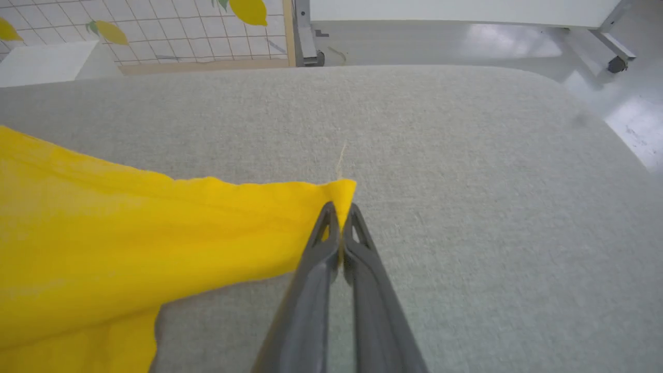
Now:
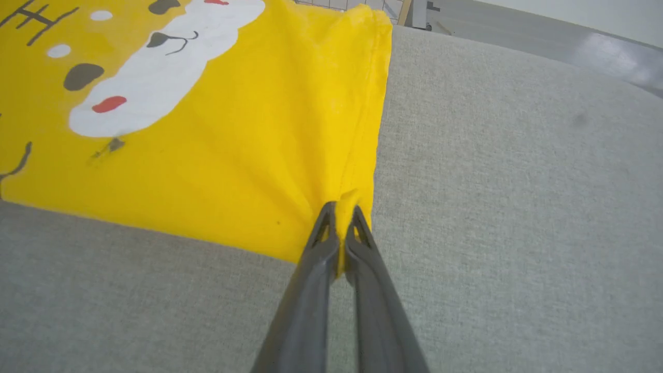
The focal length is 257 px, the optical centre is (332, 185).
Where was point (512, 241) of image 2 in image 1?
[416, 323]
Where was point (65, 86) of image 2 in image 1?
out of view
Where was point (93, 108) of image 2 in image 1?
out of view
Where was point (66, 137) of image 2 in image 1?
out of view
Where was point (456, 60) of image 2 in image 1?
[314, 96]
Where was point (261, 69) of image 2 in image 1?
[43, 180]
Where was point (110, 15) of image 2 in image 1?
out of view
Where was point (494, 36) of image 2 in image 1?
[386, 48]
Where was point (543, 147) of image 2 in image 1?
[428, 174]
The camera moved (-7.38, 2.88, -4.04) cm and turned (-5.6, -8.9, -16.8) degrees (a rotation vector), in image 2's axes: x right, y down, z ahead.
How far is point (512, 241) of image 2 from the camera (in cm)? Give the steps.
Same point in image 1: (416, 323)
Lens distortion: small
Corrected for the turn = (416, 323) rotated by (5.6, 8.9, 16.8) degrees = (415, 322)
Parallax in x = 415 - 512 = -97 px
Pixels from centre = 415 - 332 = 83 px
Depth = (focal length * move right - pixels from centre * move ahead) / parallax = (257 * (-7.38) - 83 * (-4.04)) / (-97) = (-1896.66 - (-335.32)) / (-97) = -1561.34 / (-97) = 16.1 cm
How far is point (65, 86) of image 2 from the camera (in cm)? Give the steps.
Same point in image 1: out of view, so can't triangulate
Depth by eye ≈ 18.1 cm
